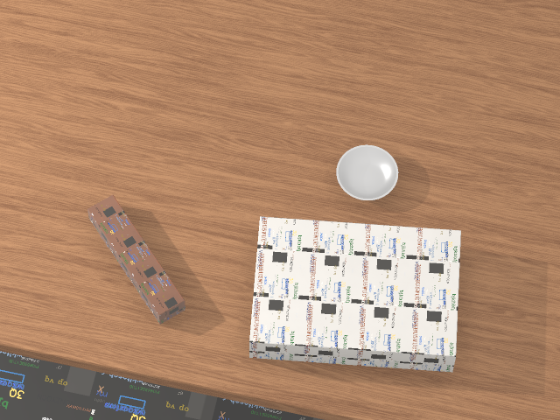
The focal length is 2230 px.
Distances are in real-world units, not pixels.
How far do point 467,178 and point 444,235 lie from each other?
0.148m

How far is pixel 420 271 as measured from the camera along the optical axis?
328.2 centimetres

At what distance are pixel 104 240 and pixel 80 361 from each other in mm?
195

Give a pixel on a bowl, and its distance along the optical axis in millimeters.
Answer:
(367, 172), 3415 millimeters

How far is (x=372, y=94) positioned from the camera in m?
3.479

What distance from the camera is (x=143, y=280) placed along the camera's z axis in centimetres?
329.9

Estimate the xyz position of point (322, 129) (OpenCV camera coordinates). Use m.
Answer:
(0.066, -0.125, 3.452)

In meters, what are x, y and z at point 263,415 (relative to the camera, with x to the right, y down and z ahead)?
(-0.030, 0.384, 4.165)

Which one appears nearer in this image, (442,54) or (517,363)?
(517,363)

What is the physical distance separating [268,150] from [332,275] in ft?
0.858

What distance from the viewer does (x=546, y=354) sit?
329.4 centimetres

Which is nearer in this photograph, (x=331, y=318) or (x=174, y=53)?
(x=331, y=318)

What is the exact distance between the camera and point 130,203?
3.393 metres

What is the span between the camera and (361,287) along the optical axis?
327.0cm

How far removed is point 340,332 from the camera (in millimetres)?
3238

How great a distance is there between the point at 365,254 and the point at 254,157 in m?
0.260

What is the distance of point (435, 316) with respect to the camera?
3251 mm
